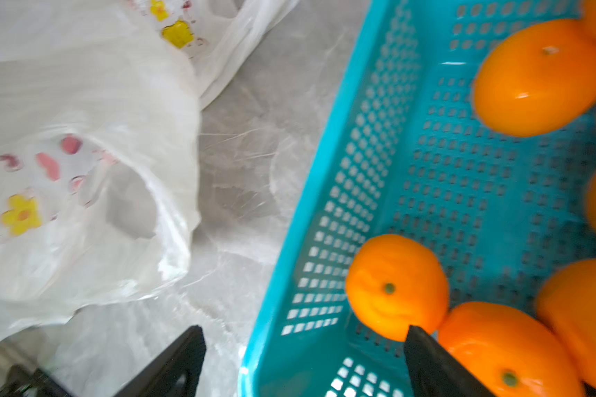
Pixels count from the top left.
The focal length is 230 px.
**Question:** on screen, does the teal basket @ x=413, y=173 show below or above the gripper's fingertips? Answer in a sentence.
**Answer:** The teal basket @ x=413, y=173 appears above the gripper's fingertips in the picture.

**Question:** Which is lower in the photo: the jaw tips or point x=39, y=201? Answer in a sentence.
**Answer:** In the photo, the jaw tips appear lower than point x=39, y=201.

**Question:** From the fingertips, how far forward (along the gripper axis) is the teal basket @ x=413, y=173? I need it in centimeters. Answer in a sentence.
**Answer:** The remaining forward travel before the fingers are even with the teal basket @ x=413, y=173 is 15.4 cm.

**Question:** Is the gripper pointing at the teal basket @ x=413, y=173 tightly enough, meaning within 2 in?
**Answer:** no

